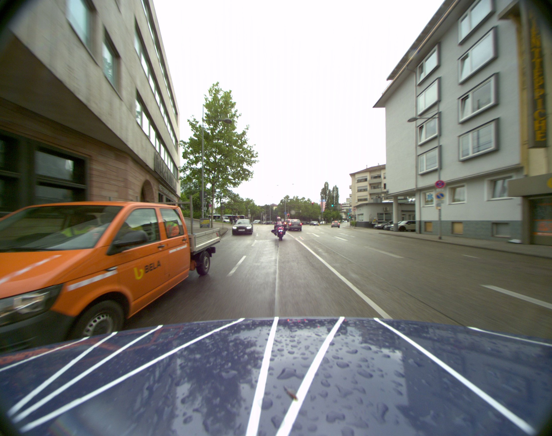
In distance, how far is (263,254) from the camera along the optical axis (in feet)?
29.8

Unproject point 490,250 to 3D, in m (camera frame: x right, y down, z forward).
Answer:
(10.78, 1.53, 9.78)

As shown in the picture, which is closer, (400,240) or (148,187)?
(148,187)

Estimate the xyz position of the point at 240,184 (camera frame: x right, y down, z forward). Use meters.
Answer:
(-3.97, -3.86, 21.23)

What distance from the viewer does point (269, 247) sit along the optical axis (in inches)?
439

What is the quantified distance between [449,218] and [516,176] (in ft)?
16.4

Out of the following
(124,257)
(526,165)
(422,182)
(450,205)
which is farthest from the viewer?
(422,182)

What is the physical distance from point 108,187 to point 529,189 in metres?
19.2

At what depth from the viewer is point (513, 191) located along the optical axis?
10156 mm

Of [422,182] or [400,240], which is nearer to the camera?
[400,240]

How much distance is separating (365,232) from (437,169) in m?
8.46

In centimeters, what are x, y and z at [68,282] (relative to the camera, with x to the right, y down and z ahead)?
(-209, 63, 194)

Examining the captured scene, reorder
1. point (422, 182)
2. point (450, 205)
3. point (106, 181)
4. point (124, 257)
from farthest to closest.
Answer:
point (422, 182) → point (450, 205) → point (106, 181) → point (124, 257)

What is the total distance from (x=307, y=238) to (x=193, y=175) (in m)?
13.1

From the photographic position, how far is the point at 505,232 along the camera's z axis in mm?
11547

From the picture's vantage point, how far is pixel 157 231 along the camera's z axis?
3463 millimetres

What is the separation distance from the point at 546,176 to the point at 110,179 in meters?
19.1

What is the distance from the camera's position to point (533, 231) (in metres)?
10.0

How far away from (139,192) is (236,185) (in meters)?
10.9

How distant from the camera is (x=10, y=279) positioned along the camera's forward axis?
1.85 meters

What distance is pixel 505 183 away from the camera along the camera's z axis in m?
11.8

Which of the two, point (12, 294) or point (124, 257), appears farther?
point (124, 257)

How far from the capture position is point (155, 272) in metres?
3.20
